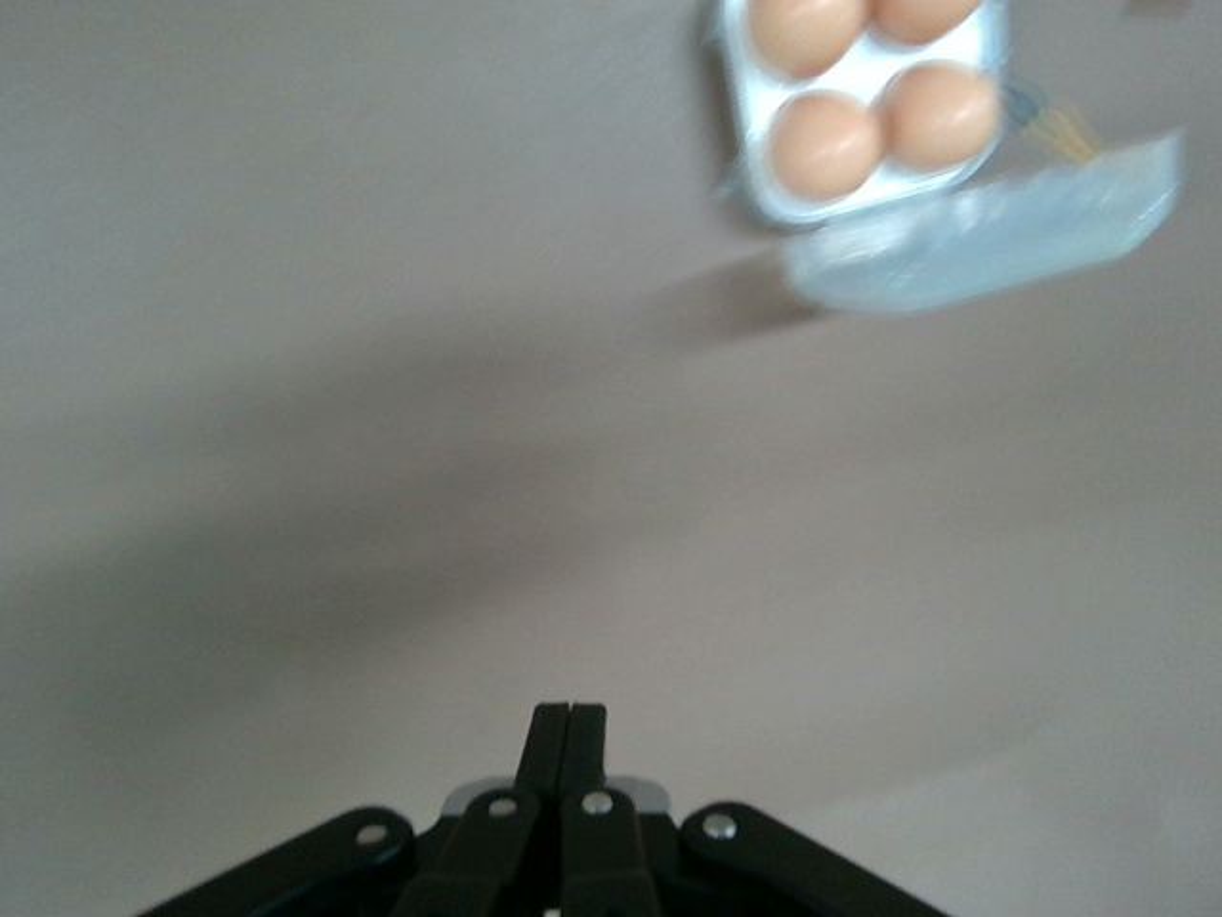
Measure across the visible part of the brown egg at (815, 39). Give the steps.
True size: about 3.5 cm
Edges: (753, 39), (856, 39)
Size in pixels = 856 - 753 = 103 px
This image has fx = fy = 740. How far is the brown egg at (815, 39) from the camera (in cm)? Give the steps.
Distance from the camera = focal length * true size / size in pixels = 740 * 3.5 / 103 = 25.1 cm
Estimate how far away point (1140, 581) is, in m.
0.420
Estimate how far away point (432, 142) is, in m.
0.296
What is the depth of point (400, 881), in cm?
10.6
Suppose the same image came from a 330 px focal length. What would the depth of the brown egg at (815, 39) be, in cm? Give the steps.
Distance from the camera = focal length * true size / size in pixels = 330 * 3.5 / 103 = 11.2 cm
